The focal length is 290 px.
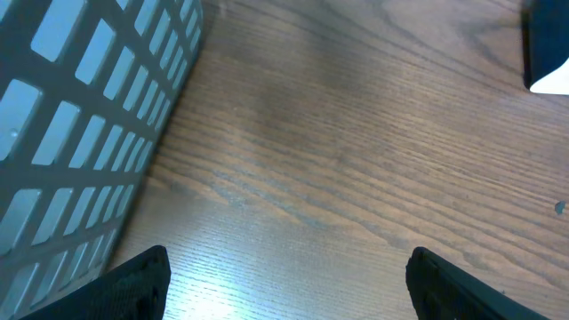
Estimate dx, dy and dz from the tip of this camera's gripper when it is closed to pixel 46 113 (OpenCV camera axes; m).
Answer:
(-0.094, -0.052, 0.017)

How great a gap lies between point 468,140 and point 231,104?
0.251m

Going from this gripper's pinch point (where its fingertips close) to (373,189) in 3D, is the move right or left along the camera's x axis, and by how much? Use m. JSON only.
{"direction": "right", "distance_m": 0.088}

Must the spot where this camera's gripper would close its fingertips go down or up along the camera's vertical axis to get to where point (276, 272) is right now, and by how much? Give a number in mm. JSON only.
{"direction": "down", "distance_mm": 72}

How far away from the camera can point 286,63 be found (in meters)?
0.296

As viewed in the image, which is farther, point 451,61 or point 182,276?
point 451,61

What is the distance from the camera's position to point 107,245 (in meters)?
0.250

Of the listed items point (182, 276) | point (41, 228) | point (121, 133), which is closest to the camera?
point (41, 228)

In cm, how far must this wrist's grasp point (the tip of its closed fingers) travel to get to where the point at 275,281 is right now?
19.5

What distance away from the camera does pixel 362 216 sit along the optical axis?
28.6 cm

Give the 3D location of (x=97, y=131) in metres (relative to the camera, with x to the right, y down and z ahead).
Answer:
(-0.103, -0.016, 0.156)

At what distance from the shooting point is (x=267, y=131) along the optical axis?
0.287 metres

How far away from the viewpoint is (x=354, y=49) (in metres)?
0.305

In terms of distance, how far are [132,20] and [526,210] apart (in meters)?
0.387

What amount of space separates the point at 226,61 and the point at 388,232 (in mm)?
236

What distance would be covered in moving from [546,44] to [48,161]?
0.427 meters

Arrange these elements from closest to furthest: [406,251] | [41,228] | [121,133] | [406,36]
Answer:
[41,228] → [121,133] → [406,251] → [406,36]

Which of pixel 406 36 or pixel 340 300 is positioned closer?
pixel 340 300

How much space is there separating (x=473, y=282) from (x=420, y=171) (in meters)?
0.246

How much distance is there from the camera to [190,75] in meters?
0.286

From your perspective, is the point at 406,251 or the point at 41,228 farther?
the point at 406,251

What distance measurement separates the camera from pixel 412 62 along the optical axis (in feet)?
1.013

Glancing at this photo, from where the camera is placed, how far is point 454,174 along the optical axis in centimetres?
29.9

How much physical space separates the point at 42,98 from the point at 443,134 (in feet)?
1.058

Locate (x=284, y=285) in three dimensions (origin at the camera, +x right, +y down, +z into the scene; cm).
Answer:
(-0.2, 11.9, 27.3)

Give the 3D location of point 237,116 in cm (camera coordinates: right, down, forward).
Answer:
(-4.8, -4.3, 28.6)

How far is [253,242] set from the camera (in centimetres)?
27.4
